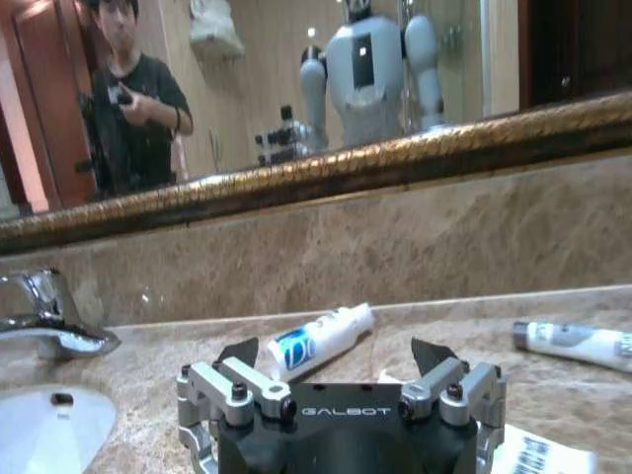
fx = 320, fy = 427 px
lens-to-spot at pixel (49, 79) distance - 198 cm
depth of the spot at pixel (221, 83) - 248 cm
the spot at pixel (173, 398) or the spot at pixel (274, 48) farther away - The spot at pixel (274, 48)
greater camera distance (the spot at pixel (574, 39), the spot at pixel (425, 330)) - The spot at pixel (574, 39)
